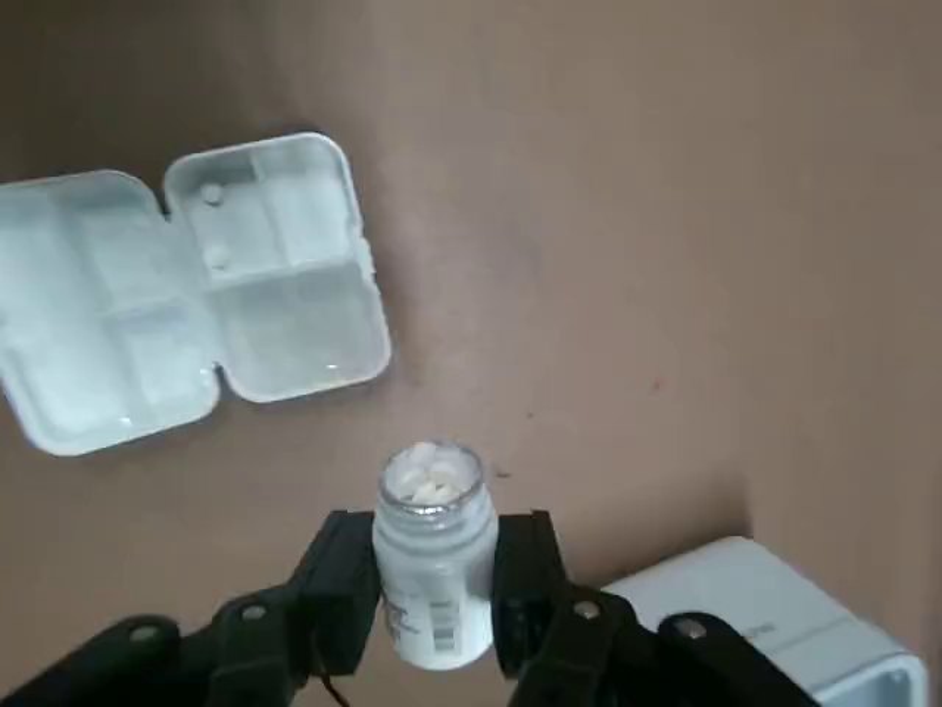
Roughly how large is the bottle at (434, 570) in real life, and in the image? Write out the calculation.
Physical size: about 5.3 cm
Edge pixels: (434, 442), (434, 669)
Apparent size = 669 - 442 = 227 px
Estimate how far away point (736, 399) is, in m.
0.349
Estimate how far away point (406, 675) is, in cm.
34.1
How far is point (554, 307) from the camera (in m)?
0.303
